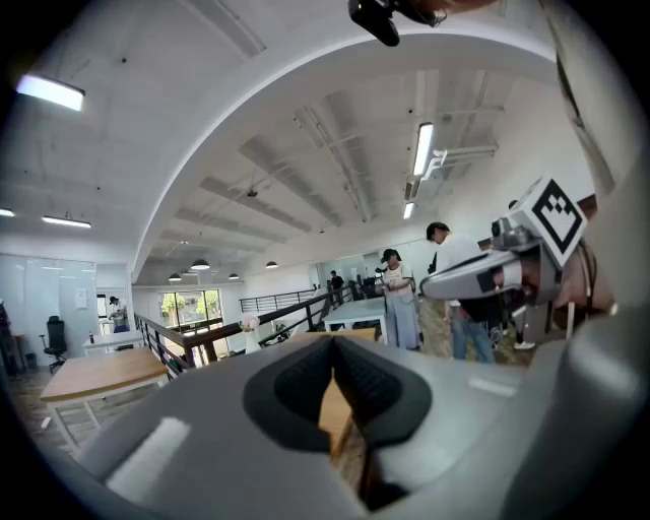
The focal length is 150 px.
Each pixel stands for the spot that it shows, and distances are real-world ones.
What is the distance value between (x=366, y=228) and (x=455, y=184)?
3.583m

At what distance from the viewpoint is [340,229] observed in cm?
647.1

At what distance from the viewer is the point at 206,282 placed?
577.6cm

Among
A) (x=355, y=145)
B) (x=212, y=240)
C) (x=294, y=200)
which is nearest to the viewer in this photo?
(x=355, y=145)

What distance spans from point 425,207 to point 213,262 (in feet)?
30.417

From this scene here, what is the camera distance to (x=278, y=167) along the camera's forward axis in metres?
2.833

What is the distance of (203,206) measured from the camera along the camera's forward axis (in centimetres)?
343.1

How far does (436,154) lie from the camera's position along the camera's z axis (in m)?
1.885

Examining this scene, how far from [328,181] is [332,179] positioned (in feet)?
0.409

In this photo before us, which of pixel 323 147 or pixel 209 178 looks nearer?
pixel 323 147

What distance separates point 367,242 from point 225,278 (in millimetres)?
6826

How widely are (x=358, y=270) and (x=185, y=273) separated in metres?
7.325

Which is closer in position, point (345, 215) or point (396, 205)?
point (396, 205)

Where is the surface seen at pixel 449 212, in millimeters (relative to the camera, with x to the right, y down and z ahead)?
(4165, -1581, 4293)

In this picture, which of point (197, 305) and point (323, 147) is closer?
point (323, 147)

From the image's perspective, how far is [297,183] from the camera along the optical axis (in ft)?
11.567

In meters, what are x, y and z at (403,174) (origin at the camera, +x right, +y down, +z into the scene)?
(1.948, -2.165, 3.372)

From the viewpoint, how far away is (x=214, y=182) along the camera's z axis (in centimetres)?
282.8

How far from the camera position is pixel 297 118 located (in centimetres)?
161.6

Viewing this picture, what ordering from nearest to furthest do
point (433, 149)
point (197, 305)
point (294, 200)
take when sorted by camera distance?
point (433, 149) → point (294, 200) → point (197, 305)

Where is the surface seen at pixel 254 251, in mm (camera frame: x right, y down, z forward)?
(-3421, -363, 6810)

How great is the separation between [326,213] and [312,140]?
3.237m

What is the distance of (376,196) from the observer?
451.6 cm
